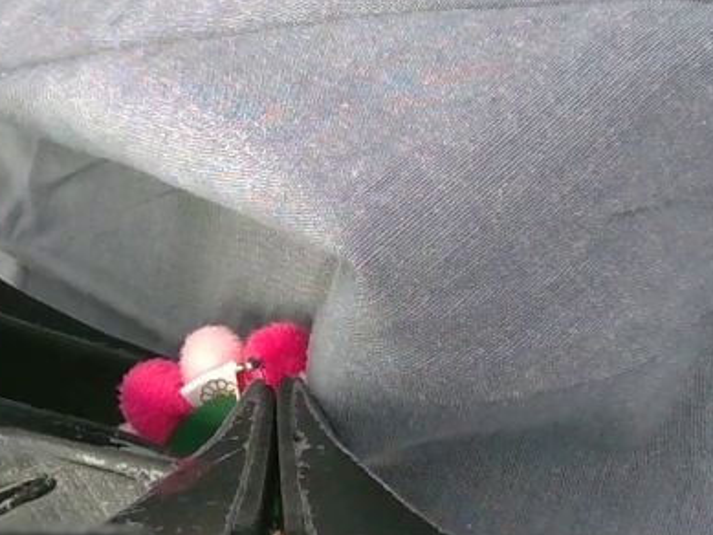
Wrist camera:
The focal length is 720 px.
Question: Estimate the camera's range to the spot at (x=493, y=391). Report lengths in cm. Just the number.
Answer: 11.7

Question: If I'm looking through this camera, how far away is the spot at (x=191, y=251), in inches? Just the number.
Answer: 7.2

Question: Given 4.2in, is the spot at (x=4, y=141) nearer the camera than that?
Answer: no

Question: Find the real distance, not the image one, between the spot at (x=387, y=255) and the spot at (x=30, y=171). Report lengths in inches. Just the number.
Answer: 6.1

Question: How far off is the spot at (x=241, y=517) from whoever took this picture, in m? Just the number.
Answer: 0.078

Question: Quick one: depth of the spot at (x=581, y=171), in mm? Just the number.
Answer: 113

